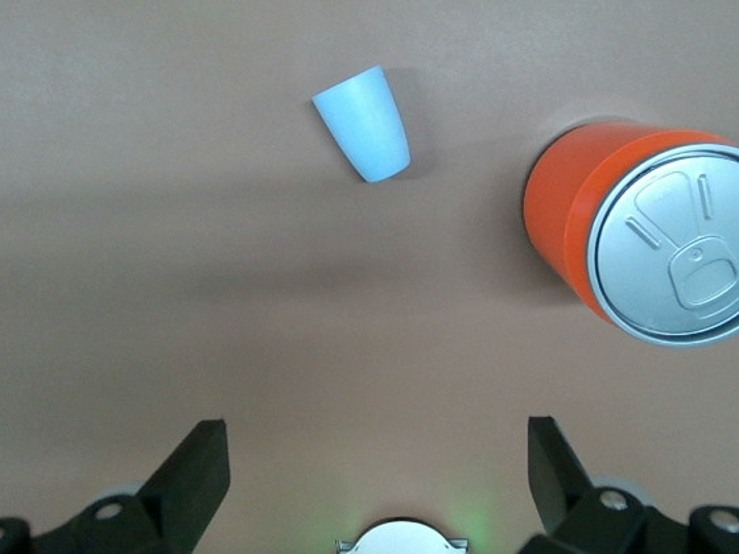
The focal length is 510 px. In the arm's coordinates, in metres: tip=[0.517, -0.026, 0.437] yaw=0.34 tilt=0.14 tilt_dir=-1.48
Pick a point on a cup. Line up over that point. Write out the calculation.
Cup: pixel (667, 244)
Where the gripper would land: (412, 196)
Error right in the picture ≈ 0.202 m
Error up in the picture ≈ -0.004 m
Picture right, in the arm's axes = (cos(yaw), sin(yaw)) = (cos(0.34), sin(0.34)) = (0.943, 0.333)
Picture up, in the arm's axes = (-sin(yaw), cos(yaw)) = (-0.333, 0.943)
Move = error right × picture right + error up × picture up = 0.202 × (0.943, 0.333) + (-0.004) × (-0.333, 0.943) = (0.192, 0.063) m
New position = tip + move = (0.517, -0.026) + (0.192, 0.063) = (0.709, 0.037) m
Distance to move = √(0.192² + 0.063²) = 0.202 m
Lined up before the move (within 0.02 m)? 0.202 ≥ 0.02, so no
